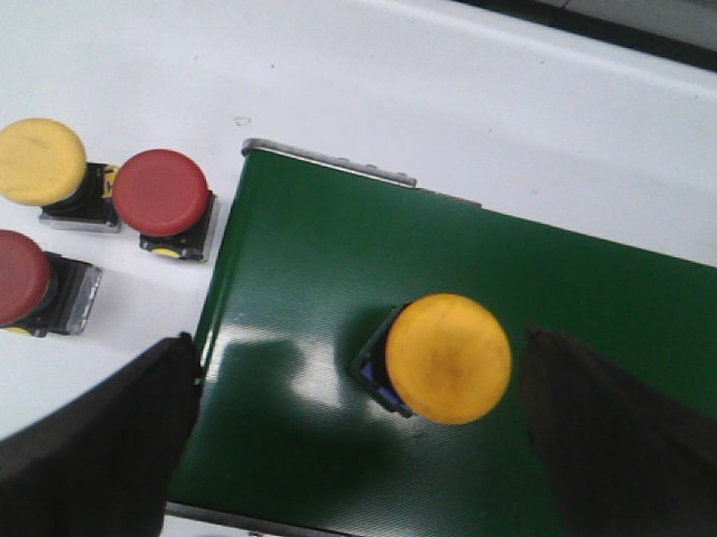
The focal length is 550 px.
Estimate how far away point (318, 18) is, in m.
0.34
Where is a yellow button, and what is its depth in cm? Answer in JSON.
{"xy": [43, 159], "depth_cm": 22.7}
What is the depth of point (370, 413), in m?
0.23
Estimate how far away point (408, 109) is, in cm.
33.7
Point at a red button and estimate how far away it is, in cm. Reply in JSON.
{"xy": [160, 192], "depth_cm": 23.0}
